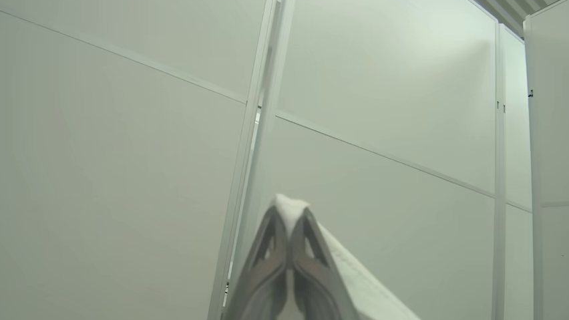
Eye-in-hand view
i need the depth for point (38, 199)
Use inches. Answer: About 21.2 inches from the camera.
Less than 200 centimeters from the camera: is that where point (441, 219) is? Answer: yes
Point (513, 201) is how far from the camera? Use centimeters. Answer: 118.7 centimeters, roughly.
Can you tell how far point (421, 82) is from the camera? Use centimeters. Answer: I'd estimate 105.1 centimeters.
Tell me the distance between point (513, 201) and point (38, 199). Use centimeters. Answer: Around 141.4 centimeters.
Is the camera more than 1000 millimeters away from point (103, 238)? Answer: no
